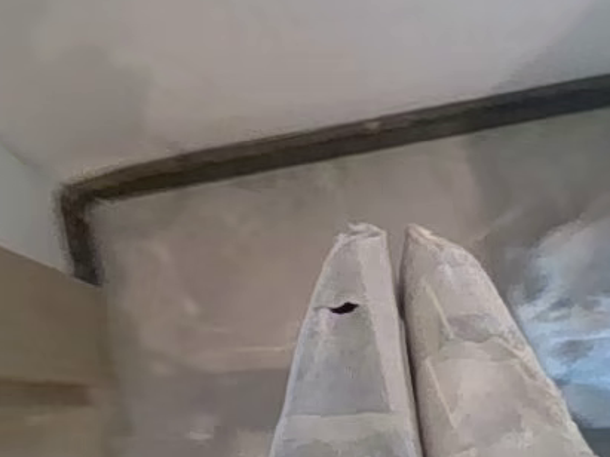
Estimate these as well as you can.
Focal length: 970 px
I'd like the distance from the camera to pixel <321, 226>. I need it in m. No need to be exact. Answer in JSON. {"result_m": 0.72}
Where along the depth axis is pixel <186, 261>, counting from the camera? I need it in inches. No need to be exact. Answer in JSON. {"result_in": 28}
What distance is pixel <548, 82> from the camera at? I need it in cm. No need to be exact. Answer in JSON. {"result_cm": 69}
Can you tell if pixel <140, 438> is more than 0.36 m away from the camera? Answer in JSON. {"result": true}
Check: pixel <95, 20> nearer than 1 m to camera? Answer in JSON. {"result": true}
